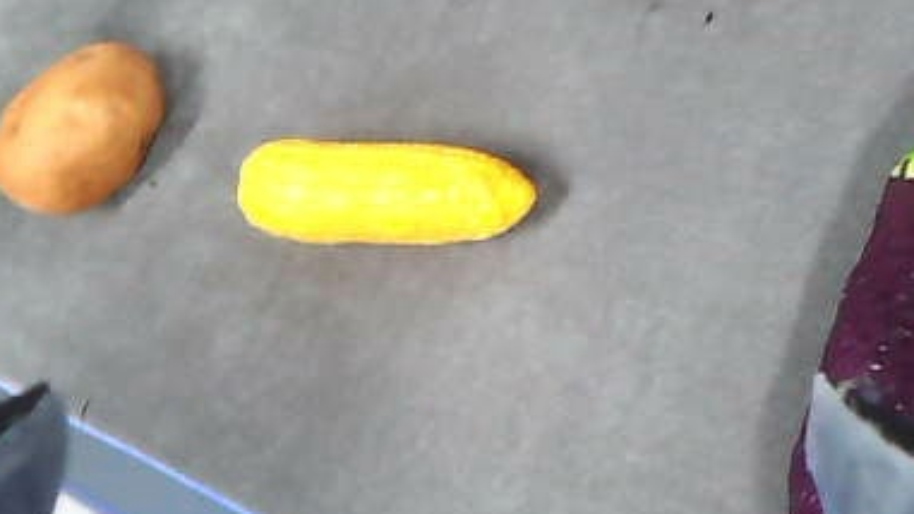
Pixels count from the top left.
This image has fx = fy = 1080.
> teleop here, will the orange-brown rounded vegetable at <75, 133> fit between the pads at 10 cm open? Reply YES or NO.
YES.
